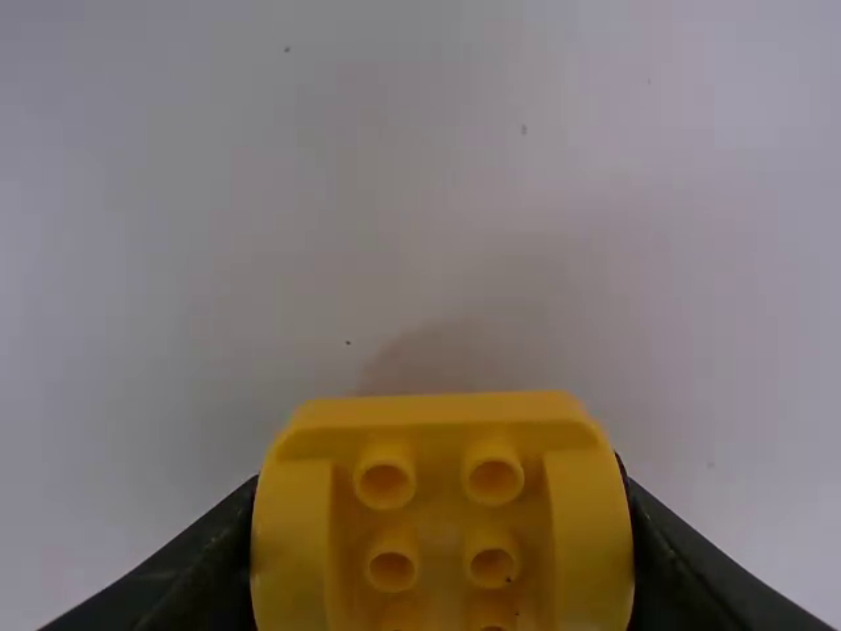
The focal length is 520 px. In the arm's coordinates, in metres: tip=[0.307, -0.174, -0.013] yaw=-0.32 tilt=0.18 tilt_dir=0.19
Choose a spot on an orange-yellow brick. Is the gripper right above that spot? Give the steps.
Orange-yellow brick: at (451, 512)
Where the gripper would land: (434, 506)
Error right in the picture: about 0.000 m
Error up in the picture: about 0.009 m
Picture right, in the arm's axes = (cos(yaw), sin(yaw)) = (cos(-0.32), sin(-0.32)) = (0.949, -0.315)
Picture up, in the arm's axes = (-sin(yaw), cos(yaw)) = (0.315, 0.949)
Move = error right * picture right + error up * picture up = 0.000 * (0.949, -0.315) + 0.009 * (0.315, 0.949) = (0.003, 0.009) m
Goal = tip + move = (0.307, -0.174) + (0.003, 0.009) = (0.310, -0.165) m
Length of the move = sqrt(0.003^2 + 0.009^2) = 0.009 m
Lined up (within 0.02 m)? 0.009 < 0.02, so yes
